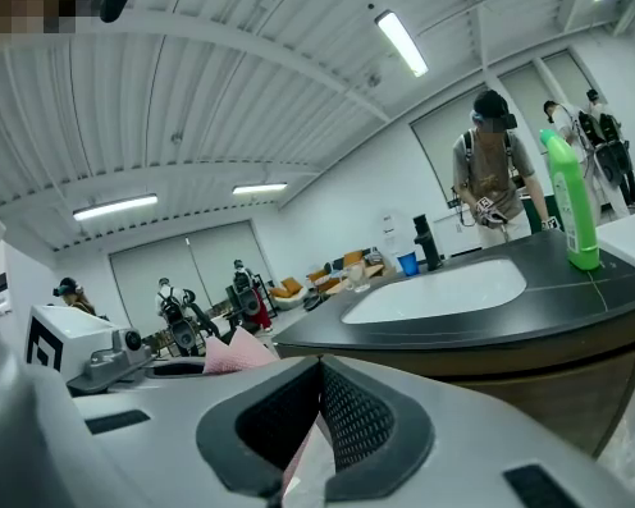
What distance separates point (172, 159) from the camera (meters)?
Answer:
2.103 m
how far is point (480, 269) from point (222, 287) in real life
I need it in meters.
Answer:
4.595 m
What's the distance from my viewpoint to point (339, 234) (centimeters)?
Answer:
446.5 cm
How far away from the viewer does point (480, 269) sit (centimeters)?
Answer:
40.9 cm
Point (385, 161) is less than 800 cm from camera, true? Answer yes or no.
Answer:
Yes
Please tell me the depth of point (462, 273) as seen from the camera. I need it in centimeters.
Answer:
44.6 cm
